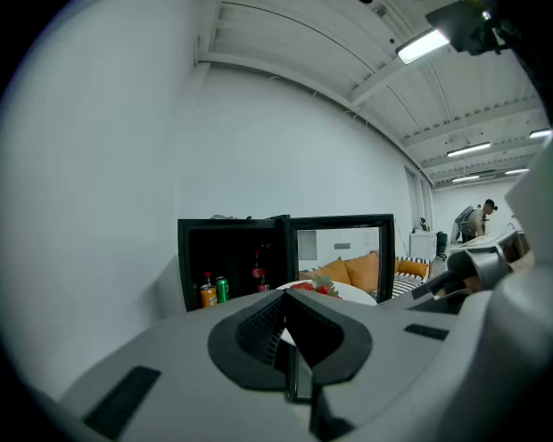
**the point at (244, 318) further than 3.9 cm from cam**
yes

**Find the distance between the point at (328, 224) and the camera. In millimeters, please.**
423 mm

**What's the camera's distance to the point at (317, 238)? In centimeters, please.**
46.0 cm

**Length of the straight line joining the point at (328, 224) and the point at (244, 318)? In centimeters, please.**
40.9 cm

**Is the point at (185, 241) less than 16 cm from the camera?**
no

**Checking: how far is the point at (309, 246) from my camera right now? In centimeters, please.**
46.8 cm

